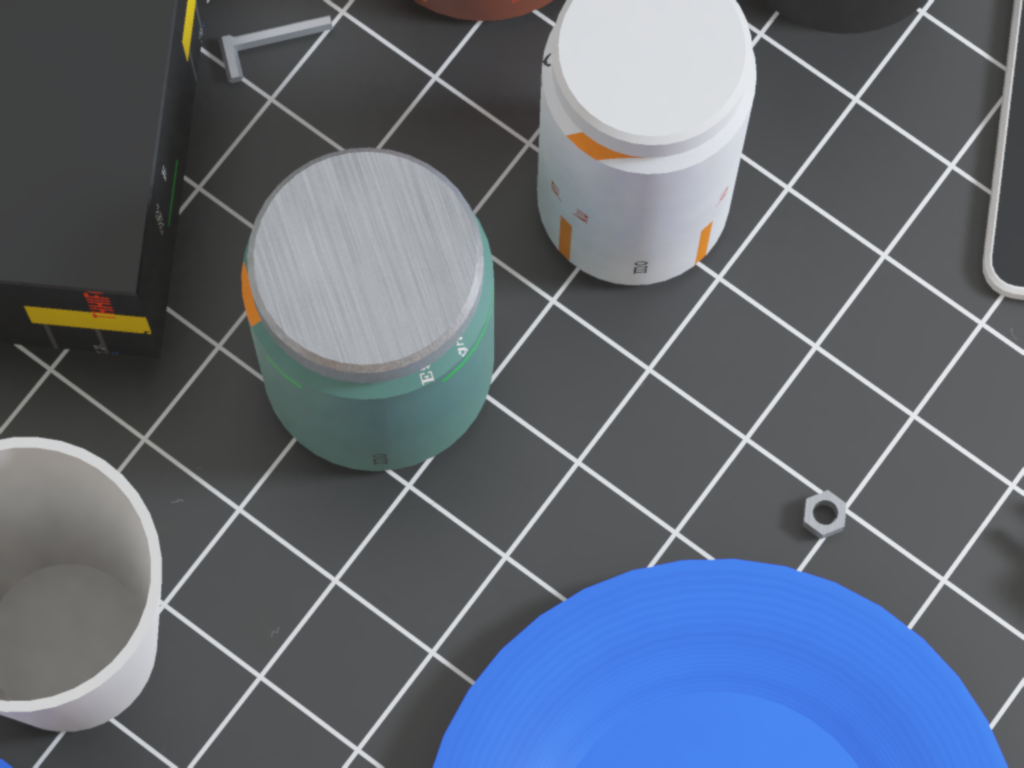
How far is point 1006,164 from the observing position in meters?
1.07

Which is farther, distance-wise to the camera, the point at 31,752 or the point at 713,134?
the point at 31,752

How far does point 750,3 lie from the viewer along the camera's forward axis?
1098 millimetres

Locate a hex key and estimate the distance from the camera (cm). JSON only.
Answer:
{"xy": [265, 38], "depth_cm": 108.9}

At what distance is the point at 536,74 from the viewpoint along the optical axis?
109.1 centimetres

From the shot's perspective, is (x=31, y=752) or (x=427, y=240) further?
(x=31, y=752)

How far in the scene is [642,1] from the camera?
952 mm

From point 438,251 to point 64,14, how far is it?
0.508 feet

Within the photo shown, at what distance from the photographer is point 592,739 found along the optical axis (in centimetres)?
102.7

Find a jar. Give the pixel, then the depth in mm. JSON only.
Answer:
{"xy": [642, 132], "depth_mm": 941}

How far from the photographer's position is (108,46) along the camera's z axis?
101.8cm

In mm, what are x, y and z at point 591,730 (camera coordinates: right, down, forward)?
(25, 108, 1027)

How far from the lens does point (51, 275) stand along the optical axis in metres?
1.00

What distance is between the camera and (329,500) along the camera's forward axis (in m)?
1.05

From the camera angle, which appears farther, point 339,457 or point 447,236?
point 339,457

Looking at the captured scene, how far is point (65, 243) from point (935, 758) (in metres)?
0.31

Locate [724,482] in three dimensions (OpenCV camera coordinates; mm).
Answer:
(68, 32, 1054)

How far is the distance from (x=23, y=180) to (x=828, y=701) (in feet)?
0.98

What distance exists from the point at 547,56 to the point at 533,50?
12.7 centimetres
